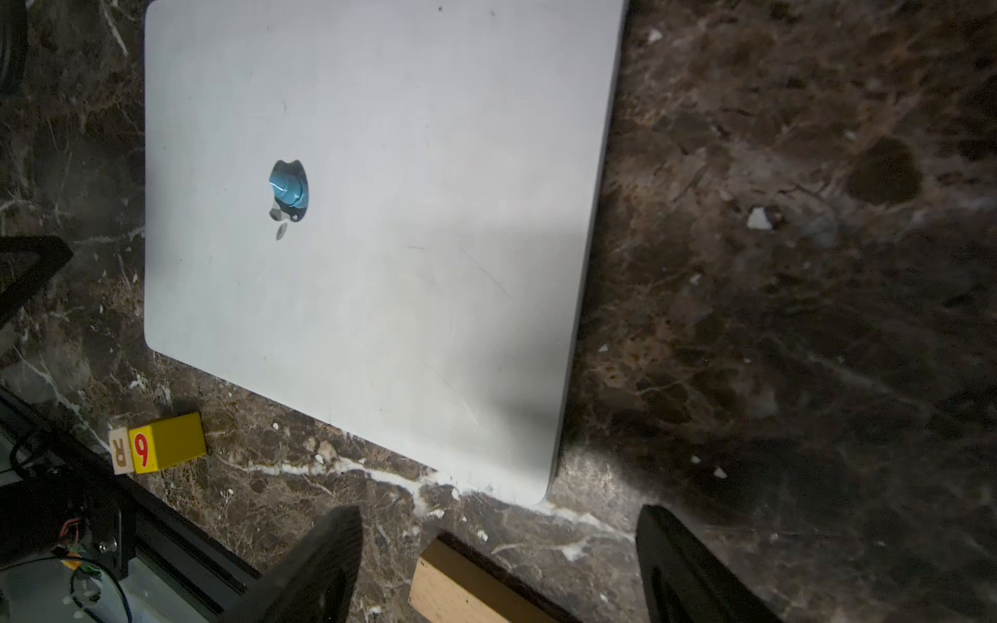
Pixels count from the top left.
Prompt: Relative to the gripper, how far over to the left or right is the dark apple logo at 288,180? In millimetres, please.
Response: Left 107 millimetres

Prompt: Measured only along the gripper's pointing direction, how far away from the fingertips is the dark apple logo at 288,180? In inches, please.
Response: 5.0 inches

